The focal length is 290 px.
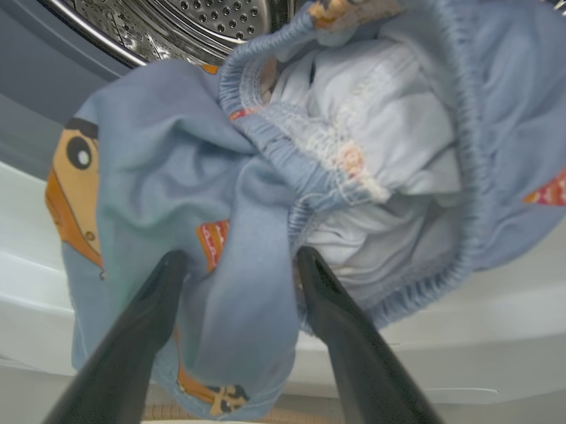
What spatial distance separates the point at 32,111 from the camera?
9.1cm

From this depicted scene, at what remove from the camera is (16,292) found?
0.438 feet

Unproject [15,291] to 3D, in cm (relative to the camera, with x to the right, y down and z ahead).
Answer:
(-13.8, 4.2, 13.3)

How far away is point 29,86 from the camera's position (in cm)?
9.6

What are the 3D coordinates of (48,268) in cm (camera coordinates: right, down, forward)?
(-12.4, 3.1, 13.9)

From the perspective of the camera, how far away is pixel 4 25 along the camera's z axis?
0.097m

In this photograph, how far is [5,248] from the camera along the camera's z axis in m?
0.125

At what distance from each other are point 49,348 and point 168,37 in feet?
1.312

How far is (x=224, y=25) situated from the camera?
40.1 cm

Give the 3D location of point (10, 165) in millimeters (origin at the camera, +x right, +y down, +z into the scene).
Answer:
(-98, -17, 92)

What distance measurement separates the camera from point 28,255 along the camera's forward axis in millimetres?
130

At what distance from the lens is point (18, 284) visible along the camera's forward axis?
133 millimetres

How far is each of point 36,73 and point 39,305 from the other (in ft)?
0.387

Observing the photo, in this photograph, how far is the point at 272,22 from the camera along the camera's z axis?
392 mm
